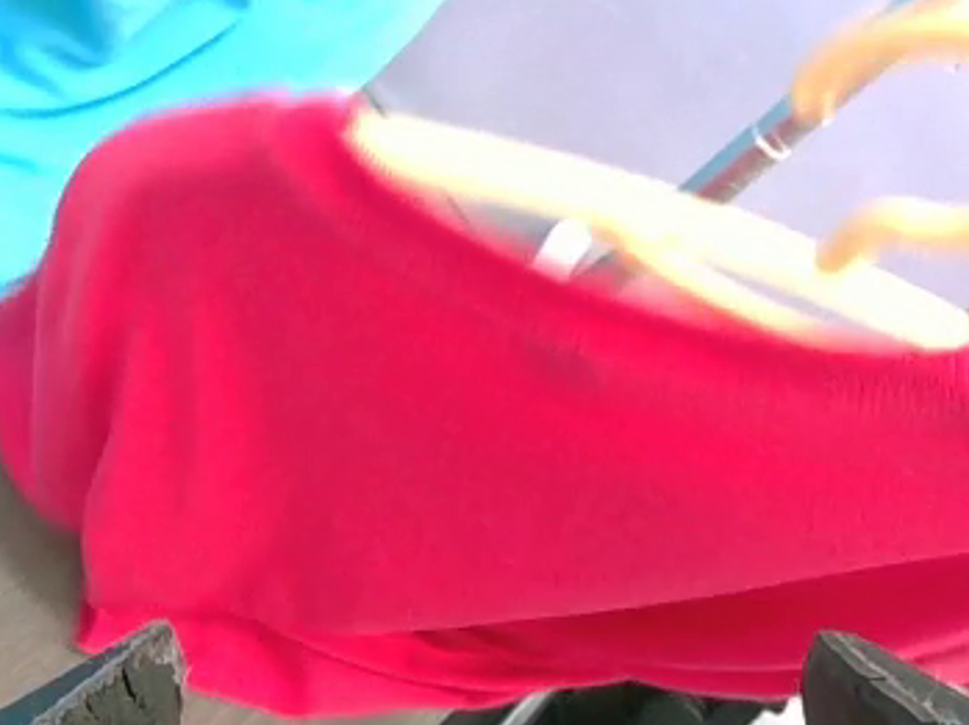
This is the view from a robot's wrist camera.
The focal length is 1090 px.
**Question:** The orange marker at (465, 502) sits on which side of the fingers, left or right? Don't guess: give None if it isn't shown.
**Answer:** None

